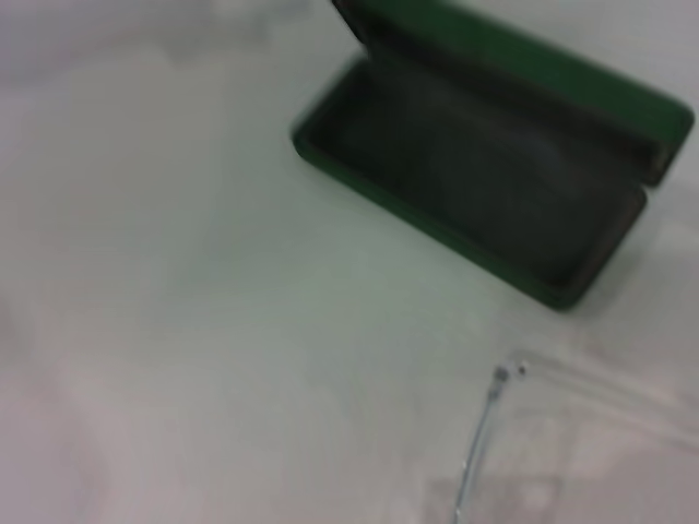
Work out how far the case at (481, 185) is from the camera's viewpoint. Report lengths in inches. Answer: 12.2 inches
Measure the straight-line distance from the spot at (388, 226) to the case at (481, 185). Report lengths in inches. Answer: 1.9 inches
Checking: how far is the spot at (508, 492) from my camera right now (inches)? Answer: 10.3 inches
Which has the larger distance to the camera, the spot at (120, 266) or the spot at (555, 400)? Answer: The spot at (120, 266)
